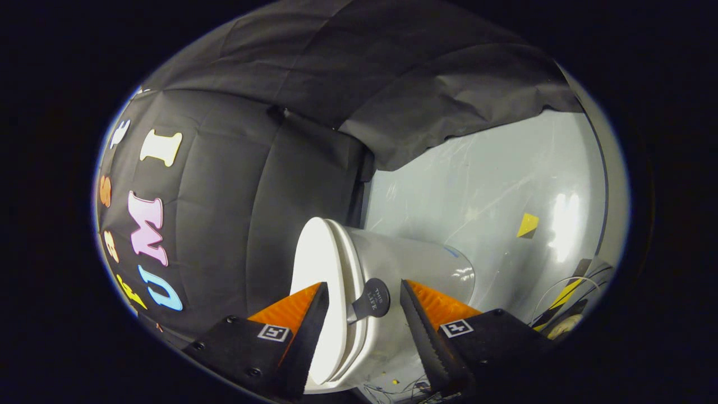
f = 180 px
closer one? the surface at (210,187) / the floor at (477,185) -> The floor at (477,185)
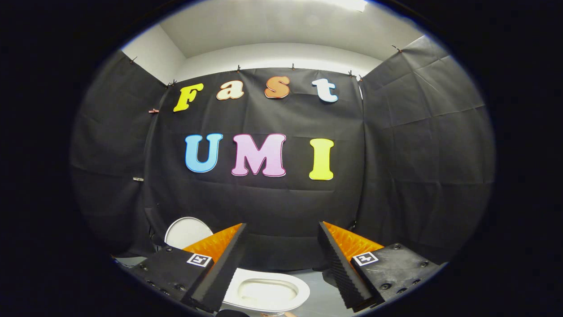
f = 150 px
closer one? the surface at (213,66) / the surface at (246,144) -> The surface at (246,144)
